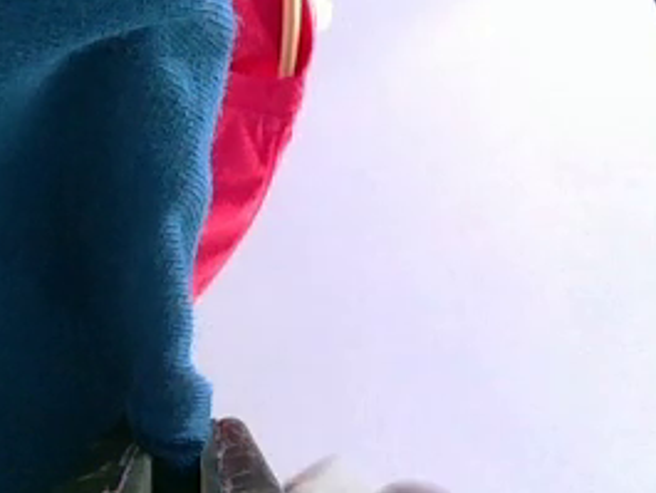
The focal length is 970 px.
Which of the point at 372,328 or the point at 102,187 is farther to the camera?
the point at 372,328

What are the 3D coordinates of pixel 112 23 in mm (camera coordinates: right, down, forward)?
(-24, -25, 109)

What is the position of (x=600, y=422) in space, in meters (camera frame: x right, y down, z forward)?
(0.233, 0.153, 0.856)

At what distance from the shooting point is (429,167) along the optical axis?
893 mm

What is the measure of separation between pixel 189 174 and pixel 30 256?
24 millimetres

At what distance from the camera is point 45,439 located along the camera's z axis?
13.1cm

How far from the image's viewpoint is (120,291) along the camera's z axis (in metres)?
0.12

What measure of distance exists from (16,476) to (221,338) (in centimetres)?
68.3

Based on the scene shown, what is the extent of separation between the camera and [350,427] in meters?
0.81

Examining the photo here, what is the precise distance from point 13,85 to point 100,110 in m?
0.01

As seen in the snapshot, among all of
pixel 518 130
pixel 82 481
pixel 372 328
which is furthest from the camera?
pixel 518 130

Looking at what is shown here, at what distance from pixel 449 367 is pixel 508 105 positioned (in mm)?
254

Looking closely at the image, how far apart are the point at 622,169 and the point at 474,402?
26.4 cm

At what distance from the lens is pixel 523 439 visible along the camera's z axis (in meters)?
0.84

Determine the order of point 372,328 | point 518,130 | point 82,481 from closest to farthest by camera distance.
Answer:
point 82,481 → point 372,328 → point 518,130

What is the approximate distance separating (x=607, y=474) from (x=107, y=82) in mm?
806

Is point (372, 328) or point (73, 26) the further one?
point (372, 328)

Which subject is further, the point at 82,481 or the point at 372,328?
the point at 372,328

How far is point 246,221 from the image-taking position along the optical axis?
1.597 ft

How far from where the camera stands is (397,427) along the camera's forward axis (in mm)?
817

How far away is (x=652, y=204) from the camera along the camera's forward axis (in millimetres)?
926

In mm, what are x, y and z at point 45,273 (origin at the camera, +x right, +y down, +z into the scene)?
(-37, 4, 124)

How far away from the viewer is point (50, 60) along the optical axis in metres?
0.11
